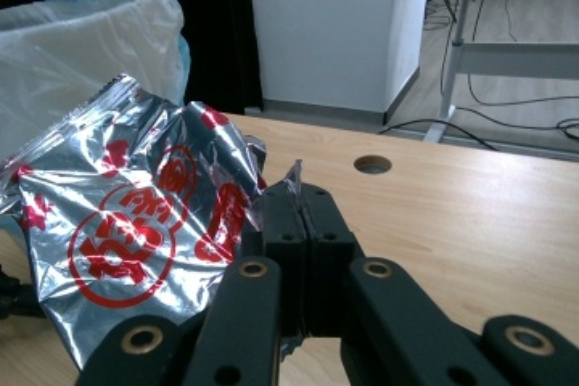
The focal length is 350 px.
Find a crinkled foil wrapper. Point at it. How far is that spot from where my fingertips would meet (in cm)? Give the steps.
Where the fingertips would meet: pixel (290, 213), depth ≈ 11.2 cm
Crinkled foil wrapper: pixel (127, 192), depth ≈ 12.8 cm
Forward = object depth − fingertip depth = 12.8 − 11.2 = 1.6 cm
Right of the fingertips ≈ -5.8 cm
Down from the fingertips ≈ -0.7 cm
Straight-line distance = √(forward² + right² + down²) = √(1.6² + (-5.8)² + (-0.7)²) = 6.1 cm
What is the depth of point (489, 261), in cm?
32.0
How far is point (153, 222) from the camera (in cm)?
11.9
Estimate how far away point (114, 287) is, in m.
0.101
